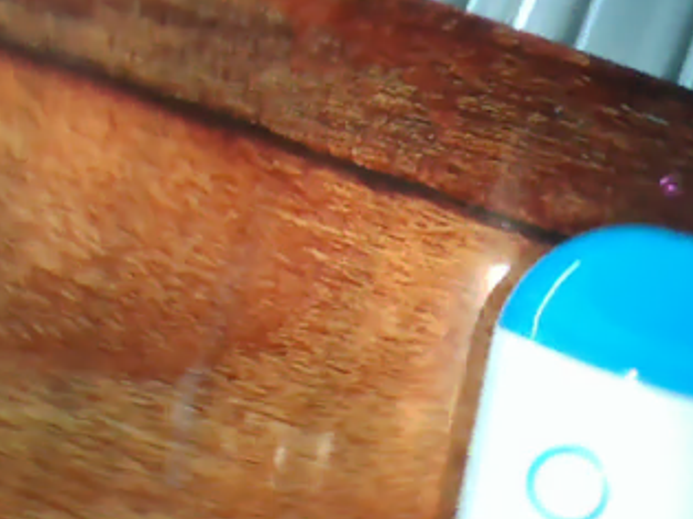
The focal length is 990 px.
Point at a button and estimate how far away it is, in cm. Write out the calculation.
Pixel: (566, 484)
Opposite edges: (529, 487), (608, 487)
Apparent size = 608 − 529 = 79 px
Actual size ≈ 2.5 cm
Depth = focal length × actual size / apparent size = 990 × 2.5 / 79 = 31.3 cm
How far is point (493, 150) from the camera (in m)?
0.34
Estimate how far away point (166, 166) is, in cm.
32.9
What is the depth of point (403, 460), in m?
0.34
